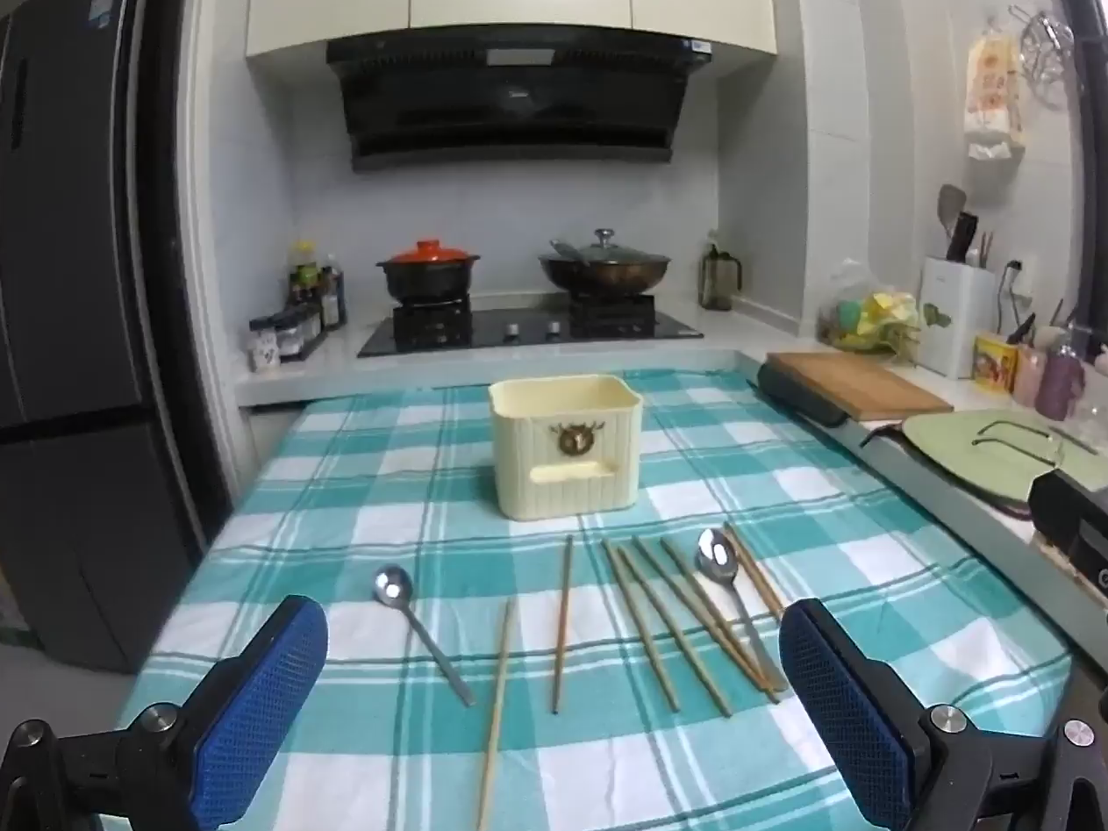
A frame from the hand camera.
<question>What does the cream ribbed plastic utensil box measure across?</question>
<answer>15.3 centimeters</answer>
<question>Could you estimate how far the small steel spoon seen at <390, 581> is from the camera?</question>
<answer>46.1 centimeters</answer>
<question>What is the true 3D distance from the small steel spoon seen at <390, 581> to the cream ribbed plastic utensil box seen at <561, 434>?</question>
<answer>22.3 centimeters</answer>
